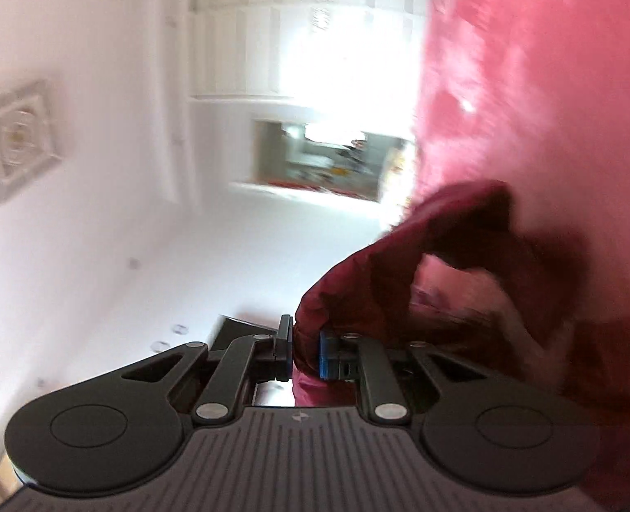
Query: Would point (80, 178) be farther from the viewpoint than point (180, 117)?
Result: Nope.
Query: Would point (242, 228) be farther from the viewpoint than point (161, 27)?
Result: Yep.
Query: What's the depth to point (317, 264)? Use cm. Reply in plain English.
Result: Measured from the camera, point (317, 264) is 262cm away.
Query: Give me the direct distance from point (317, 264) to point (161, 27). Use cm. Reply in plain English.
Result: As the crow flies, point (317, 264) to point (161, 27) is 257cm.
Query: 400cm: is point (181, 20) farther than that from the camera?
Result: Nope.
Query: Give an estimate of the distance between point (80, 178) and point (162, 203). Use cm. Reply in plain English.
Result: Point (80, 178) and point (162, 203) sit about 106cm from each other.
Query: How far is point (181, 20) from point (242, 228)? Use cm. Reply in plain English.
Result: As the crow flies, point (181, 20) to point (242, 228) is 220cm.
Query: Camera distance of point (162, 203)? Use cm. Reply in plain English.
Result: From where the picture was taken, point (162, 203) is about 270cm away.
